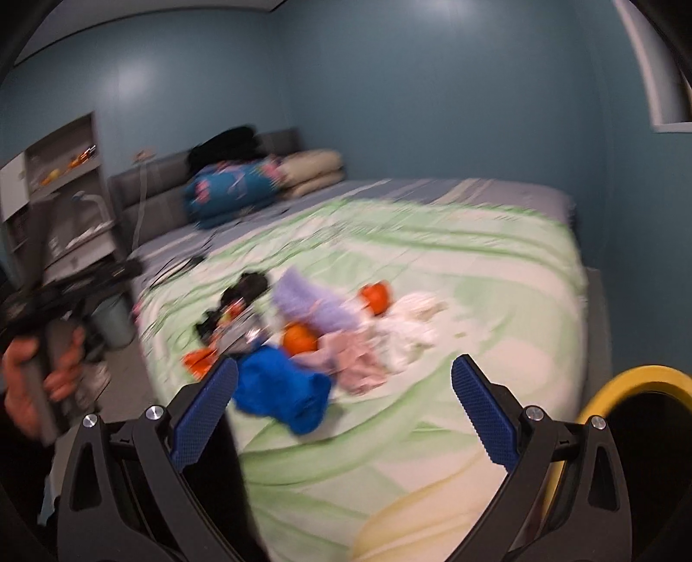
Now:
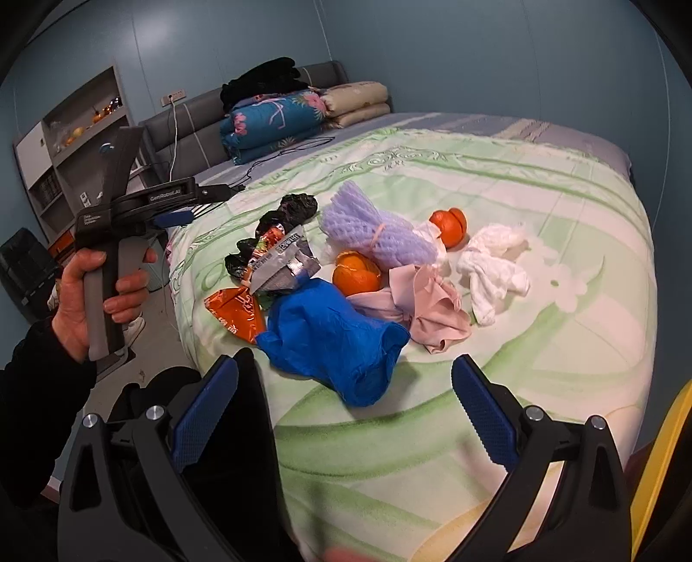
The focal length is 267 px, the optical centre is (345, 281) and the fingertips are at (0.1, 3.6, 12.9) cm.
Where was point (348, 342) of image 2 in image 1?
[292, 389]
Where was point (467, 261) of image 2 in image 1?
[382, 327]
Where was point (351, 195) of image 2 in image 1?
[293, 278]
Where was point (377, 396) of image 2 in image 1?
[314, 426]
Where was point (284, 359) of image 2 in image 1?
[246, 403]
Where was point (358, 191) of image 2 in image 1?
[298, 275]
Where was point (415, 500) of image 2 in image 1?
[349, 498]
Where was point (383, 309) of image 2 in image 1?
[318, 365]
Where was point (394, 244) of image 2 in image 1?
[327, 316]
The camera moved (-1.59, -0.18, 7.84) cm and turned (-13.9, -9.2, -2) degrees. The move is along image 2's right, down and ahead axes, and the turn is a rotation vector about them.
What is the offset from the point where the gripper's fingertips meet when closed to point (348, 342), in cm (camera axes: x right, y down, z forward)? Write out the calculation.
In image 1: (292, 389)
Lens distortion: too large to triangulate
Depth ≈ 15.9 cm
Right of the camera = (x − centre x) × depth ÷ focal length = (348 − 345) × 15.9 ÷ 267 = 0.2 cm
Down from the camera = (y − centre y) × depth ÷ focal length = (342 − 281) × 15.9 ÷ 267 = 3.6 cm
Offset = (right, down, depth) − fingertips = (0.2, 3.6, 15.9) − (0.1, 3.6, 12.9) = (0.1, 0.0, 3.0) cm
Would the fingertips close on that exact spot? no
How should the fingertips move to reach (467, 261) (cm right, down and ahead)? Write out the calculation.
In image 1: (382, 327)
Lens distortion: too large to triangulate
Depth ≈ 22.9 cm
Right of the camera ≈ 11.3 cm
Down from the camera ≈ -1.8 cm
Offset = (right, down, depth) − fingertips = (11.3, -1.8, 22.9) − (0.1, 3.6, 12.9) = (11.2, -5.4, 10.0) cm
Would the fingertips close on that exact spot? no
